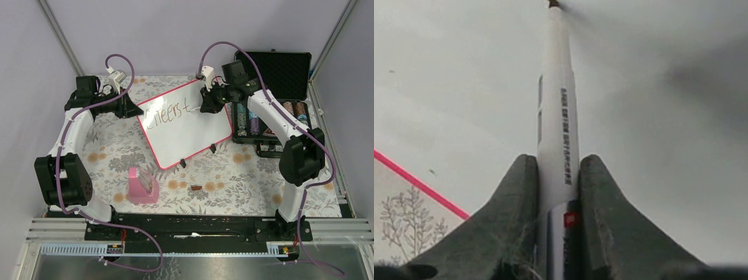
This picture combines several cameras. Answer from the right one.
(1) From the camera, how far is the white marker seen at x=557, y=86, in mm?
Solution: 147
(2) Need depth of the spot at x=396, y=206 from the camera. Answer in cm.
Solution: 35.4
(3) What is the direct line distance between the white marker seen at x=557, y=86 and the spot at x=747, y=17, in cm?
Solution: 5.5
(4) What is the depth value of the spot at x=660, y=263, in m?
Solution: 0.080
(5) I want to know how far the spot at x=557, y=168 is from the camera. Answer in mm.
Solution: 128
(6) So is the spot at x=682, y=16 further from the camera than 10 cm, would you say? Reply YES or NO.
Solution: YES
